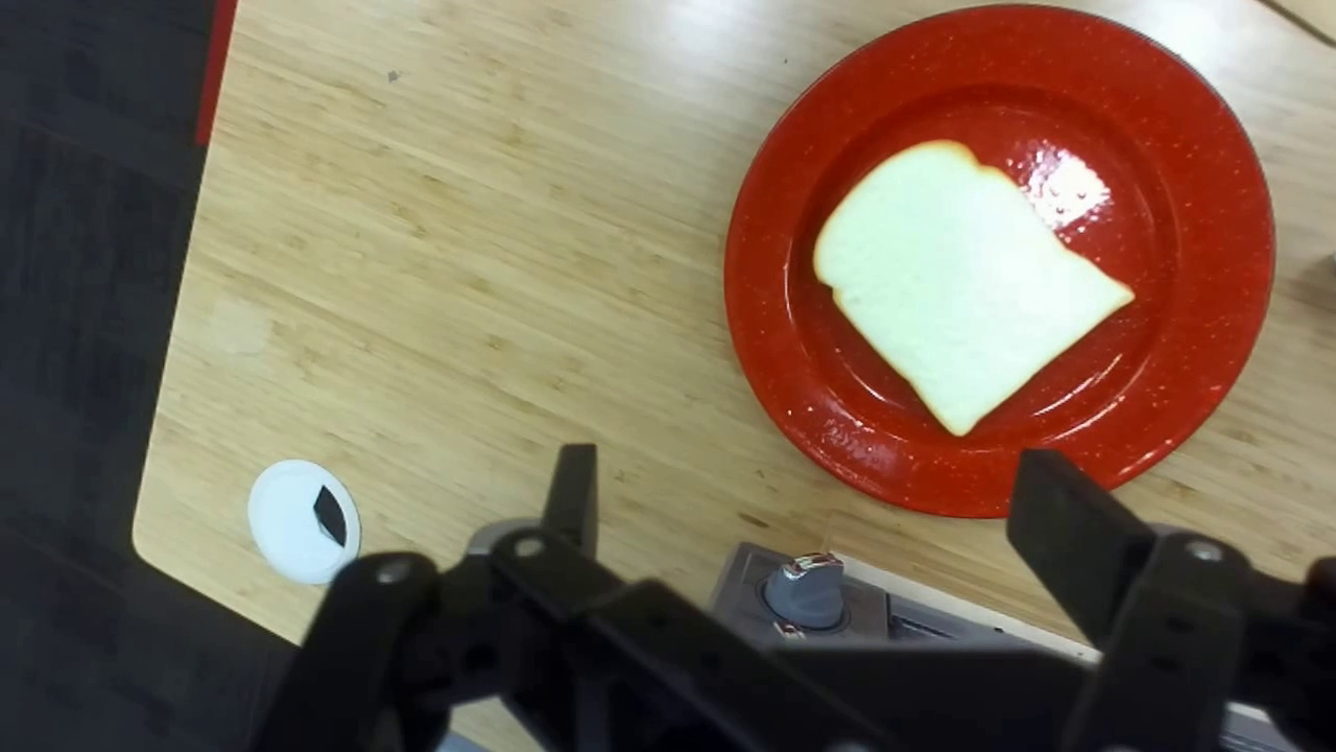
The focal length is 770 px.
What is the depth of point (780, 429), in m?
0.426
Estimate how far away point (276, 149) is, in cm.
50.4
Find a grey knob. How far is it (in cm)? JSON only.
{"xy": [800, 593], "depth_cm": 33.3}
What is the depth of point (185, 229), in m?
1.559
